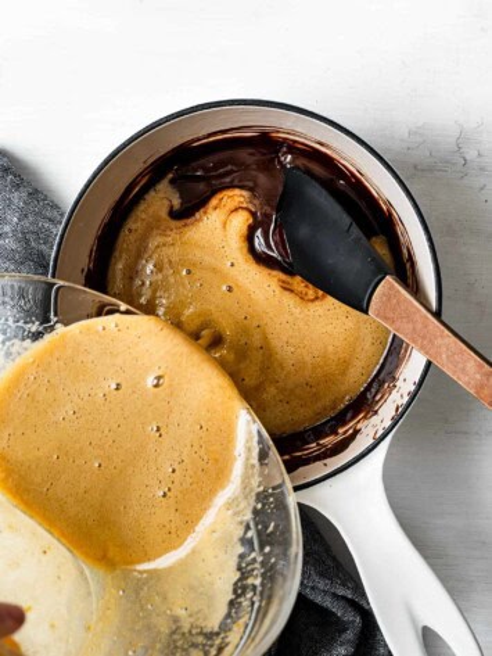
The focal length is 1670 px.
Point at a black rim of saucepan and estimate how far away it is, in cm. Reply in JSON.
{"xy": [338, 129], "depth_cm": 77.3}
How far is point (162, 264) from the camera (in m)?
0.83
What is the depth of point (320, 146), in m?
0.81
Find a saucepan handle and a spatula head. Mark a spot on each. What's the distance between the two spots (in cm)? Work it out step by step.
Saucepan handle: at (390, 562), depth ≈ 79.2 cm
Spatula head: at (327, 243), depth ≈ 78.6 cm
Difference in the image plane ≈ 15.4 cm
Depth difference = 79.2 - 78.6 = 0.6 cm
Straight-line distance = sqrt(difference in the image plane^2 + depth difference^2) = sqrt(15.4^2 + 0.6^2) = 15.4 cm
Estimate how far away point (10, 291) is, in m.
0.74
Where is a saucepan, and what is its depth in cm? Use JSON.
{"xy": [384, 408], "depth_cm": 82.0}
